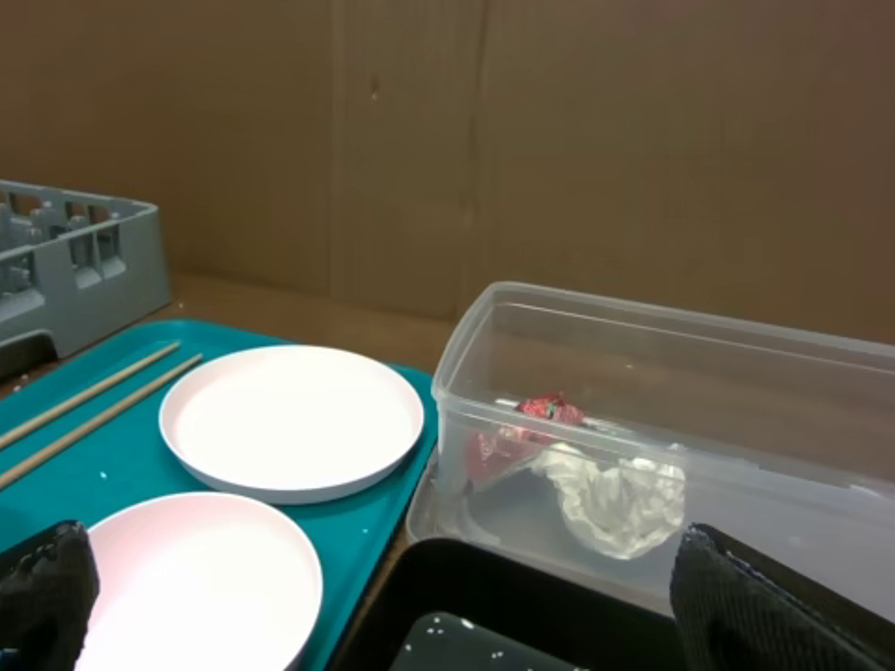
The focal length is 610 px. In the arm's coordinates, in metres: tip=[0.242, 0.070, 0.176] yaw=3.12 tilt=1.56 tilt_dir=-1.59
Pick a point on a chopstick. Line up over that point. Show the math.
Chopstick: at (23, 429)
Where the gripper would land: below the image
Offset right in the image ≈ -0.240 m
Offset up in the image ≈ 0.274 m
Image right, in the arm's axes = (cos(yaw), sin(yaw)) = (cos(3.12), sin(3.12)) = (-1.000, 0.022)
Image up, in the arm's axes = (-sin(yaw), cos(yaw)) = (-0.022, -1.000)
Move = offset right × image right + offset up × image up = -0.240 × (-1.000, 0.022) + 0.274 × (-0.022, -1.000) = (0.234, -0.279) m
Target = tip + move = (0.242, 0.070) + (0.234, -0.279) = (0.476, -0.209) m
Length of the move = √(0.234² + (-0.279)²) = 0.364 m
Lined up already (within 0.02 m)? 0.364 ≥ 0.02, so no
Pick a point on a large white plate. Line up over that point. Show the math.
Large white plate: at (293, 418)
Where the gripper would land: below the image
Offset right in the image ≈ -0.057 m
Offset up in the image ≈ 0.306 m
Image right, in the arm's axes = (cos(yaw), sin(yaw)) = (cos(3.12), sin(3.12)) = (-1.000, 0.022)
Image up, in the arm's axes = (-sin(yaw), cos(yaw)) = (-0.022, -1.000)
Move = offset right × image right + offset up × image up = -0.057 × (-1.000, 0.022) + 0.306 × (-0.022, -1.000) = (0.050, -0.307) m
Target = tip + move = (0.242, 0.070) + (0.050, -0.307) = (0.292, -0.237) m
Length of the move = √(0.050² + (-0.307)²) = 0.311 m
Lined up already (within 0.02 m)? 0.311 ≥ 0.02, so no
